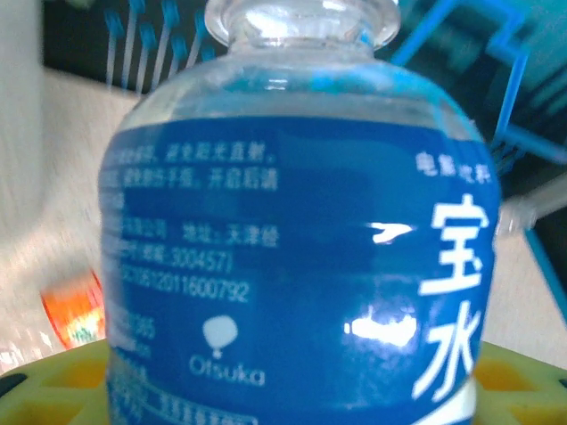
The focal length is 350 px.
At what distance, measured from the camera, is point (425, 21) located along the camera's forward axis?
1.379 feet

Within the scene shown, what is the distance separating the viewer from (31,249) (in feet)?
1.05

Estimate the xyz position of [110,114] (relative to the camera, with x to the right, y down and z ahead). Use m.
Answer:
(-0.217, -0.123, 0.433)

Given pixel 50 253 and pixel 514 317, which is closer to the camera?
pixel 50 253

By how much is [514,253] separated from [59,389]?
81.3 centimetres

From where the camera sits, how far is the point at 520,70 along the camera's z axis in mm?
492

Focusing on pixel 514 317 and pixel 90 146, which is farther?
pixel 514 317

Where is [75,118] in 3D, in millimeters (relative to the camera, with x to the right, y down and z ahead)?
(-246, -111, 407)

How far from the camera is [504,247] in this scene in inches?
27.23

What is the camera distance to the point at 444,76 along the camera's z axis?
0.49 m

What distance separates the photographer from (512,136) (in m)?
0.61

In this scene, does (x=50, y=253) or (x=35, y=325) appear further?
(x=50, y=253)

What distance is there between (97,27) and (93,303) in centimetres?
31.5

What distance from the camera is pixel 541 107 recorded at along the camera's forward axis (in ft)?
1.82

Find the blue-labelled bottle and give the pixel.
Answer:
[292,257]

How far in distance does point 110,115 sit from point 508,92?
0.57m

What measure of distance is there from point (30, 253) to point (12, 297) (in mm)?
41

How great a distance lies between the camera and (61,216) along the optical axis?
34.6cm
